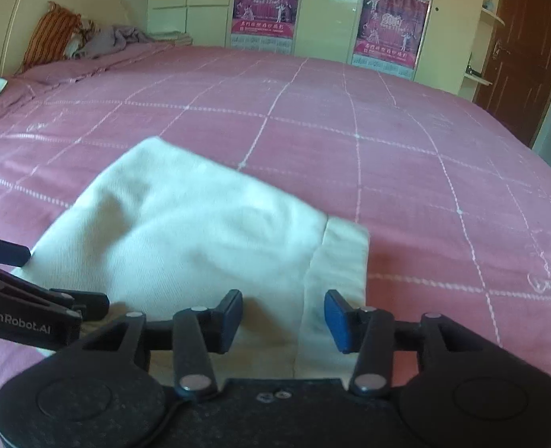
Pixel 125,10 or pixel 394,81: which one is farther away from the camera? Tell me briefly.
Looks like pixel 125,10.
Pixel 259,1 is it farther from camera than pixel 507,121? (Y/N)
N.
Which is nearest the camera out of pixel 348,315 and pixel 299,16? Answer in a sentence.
That's pixel 348,315.
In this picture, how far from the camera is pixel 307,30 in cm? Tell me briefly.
148 centimeters from the camera.
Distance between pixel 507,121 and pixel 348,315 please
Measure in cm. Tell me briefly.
roughly 283 centimeters
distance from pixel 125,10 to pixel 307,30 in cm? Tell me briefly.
About 108 centimeters.
